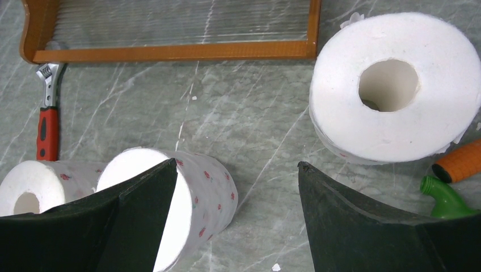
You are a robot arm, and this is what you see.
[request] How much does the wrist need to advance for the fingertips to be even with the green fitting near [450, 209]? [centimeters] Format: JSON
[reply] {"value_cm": 1.3}
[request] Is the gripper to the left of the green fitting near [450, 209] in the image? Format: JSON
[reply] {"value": true}
